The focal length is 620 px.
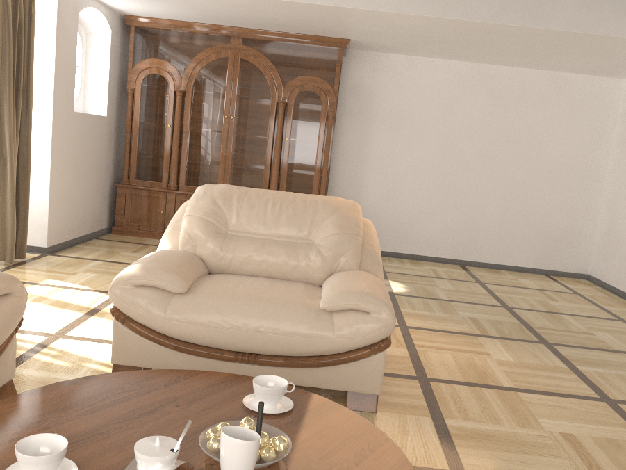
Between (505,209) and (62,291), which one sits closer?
(62,291)

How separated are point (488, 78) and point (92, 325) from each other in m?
5.21

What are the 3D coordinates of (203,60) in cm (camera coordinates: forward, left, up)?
(649, 115, 182)

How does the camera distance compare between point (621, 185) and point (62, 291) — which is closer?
point (62, 291)

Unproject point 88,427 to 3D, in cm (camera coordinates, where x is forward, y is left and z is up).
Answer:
(156, 57, -49)

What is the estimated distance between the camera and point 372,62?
22.9 ft

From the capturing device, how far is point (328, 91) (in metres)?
6.48

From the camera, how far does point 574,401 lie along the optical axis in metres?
3.22

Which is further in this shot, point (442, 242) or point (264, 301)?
point (442, 242)

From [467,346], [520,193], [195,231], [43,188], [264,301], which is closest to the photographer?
[264,301]

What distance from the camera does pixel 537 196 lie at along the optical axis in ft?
23.3

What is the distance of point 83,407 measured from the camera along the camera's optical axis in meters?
1.67

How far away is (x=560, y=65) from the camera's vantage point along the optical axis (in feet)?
21.4

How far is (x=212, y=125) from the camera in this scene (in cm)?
658

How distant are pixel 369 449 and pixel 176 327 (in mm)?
1367

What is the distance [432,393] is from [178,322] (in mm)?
1327

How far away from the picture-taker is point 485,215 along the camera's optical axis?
716 cm

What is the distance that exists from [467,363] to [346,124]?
403 centimetres

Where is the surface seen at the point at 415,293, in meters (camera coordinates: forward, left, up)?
(5.44, -0.91, -0.51)

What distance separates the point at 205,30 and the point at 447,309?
378 cm

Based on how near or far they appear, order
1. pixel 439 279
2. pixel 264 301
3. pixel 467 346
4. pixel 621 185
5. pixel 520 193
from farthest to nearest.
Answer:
pixel 520 193
pixel 621 185
pixel 439 279
pixel 467 346
pixel 264 301

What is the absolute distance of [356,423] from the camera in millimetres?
1762

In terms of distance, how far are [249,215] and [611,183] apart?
5.17m
